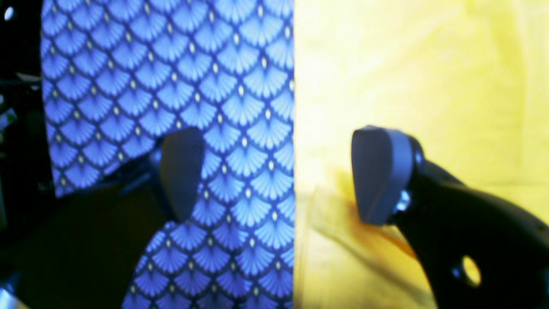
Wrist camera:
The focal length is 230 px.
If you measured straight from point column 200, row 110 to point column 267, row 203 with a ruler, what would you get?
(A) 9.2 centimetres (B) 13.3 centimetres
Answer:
(A) 9.2 centimetres
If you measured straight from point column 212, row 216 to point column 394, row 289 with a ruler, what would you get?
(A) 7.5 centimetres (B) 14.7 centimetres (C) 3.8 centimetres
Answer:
(B) 14.7 centimetres
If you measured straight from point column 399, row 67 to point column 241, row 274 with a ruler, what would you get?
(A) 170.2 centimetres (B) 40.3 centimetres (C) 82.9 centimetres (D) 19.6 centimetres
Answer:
(D) 19.6 centimetres
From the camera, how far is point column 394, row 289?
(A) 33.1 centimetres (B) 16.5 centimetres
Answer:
(B) 16.5 centimetres
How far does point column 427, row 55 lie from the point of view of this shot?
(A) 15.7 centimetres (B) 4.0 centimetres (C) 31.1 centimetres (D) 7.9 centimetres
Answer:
(A) 15.7 centimetres
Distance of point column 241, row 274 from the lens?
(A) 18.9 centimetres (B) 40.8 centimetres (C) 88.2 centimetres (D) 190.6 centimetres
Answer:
(A) 18.9 centimetres
